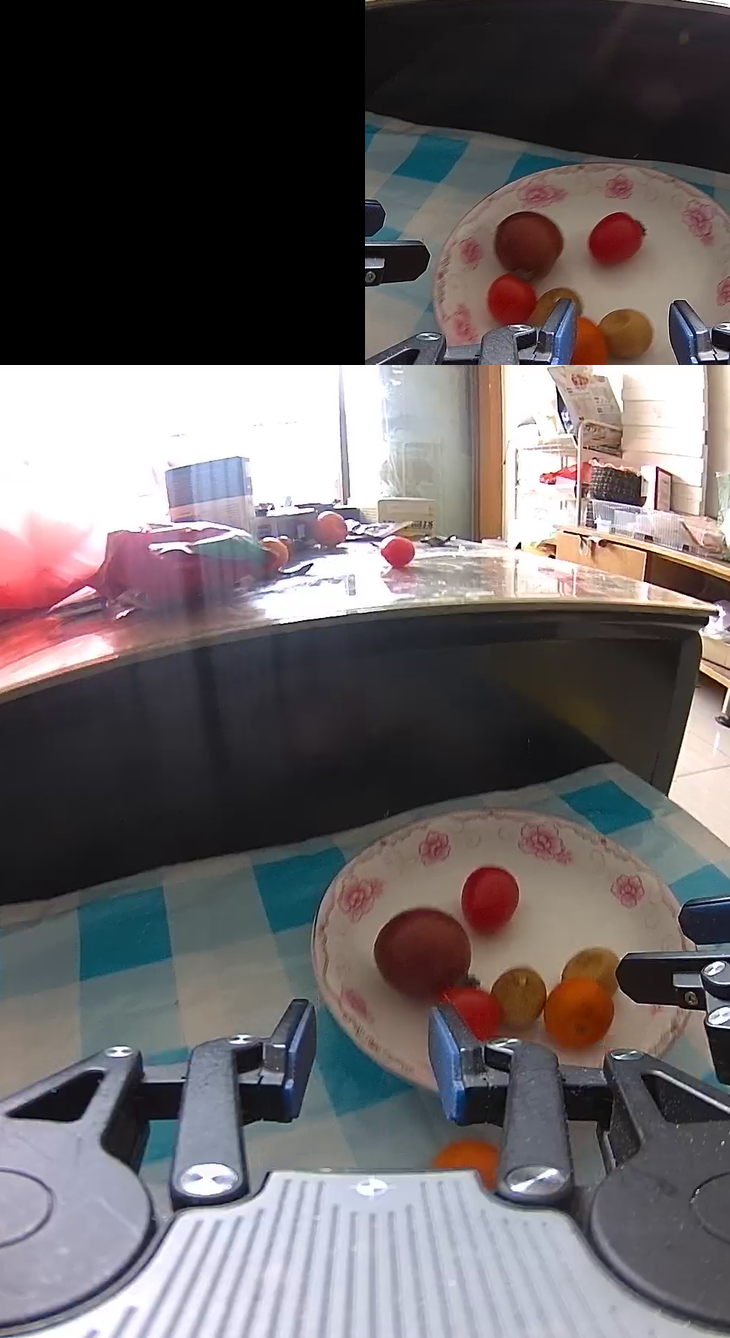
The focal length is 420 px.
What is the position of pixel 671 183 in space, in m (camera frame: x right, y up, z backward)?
(0.084, 0.000, -0.275)

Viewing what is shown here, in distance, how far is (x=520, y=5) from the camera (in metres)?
0.297

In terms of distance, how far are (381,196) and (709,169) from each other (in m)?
0.282

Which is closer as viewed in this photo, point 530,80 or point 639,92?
point 639,92

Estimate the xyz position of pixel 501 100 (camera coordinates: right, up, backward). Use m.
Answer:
(-0.042, 0.072, -0.368)

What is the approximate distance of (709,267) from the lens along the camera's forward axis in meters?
0.232

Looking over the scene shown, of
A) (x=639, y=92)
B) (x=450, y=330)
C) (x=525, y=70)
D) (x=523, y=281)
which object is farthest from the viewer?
(x=525, y=70)

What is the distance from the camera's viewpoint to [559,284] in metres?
0.253

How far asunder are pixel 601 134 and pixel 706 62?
0.110 metres

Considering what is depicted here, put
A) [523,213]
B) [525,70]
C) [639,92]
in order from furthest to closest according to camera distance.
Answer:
[525,70], [639,92], [523,213]

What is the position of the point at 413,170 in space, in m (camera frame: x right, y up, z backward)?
(-0.124, 0.013, -0.373)

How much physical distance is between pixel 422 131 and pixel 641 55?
23.4cm

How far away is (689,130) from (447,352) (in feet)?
0.895

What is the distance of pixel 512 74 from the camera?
345 millimetres

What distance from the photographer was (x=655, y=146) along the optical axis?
1.100 feet

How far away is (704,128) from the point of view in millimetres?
308

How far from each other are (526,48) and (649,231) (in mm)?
171

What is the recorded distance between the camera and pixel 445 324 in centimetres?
20.8

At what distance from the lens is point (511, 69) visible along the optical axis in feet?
1.124

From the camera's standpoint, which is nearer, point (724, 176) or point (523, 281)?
point (523, 281)

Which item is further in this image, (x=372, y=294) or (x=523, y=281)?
(x=372, y=294)

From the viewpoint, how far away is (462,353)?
9.2cm

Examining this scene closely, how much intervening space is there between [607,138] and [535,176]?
84 millimetres
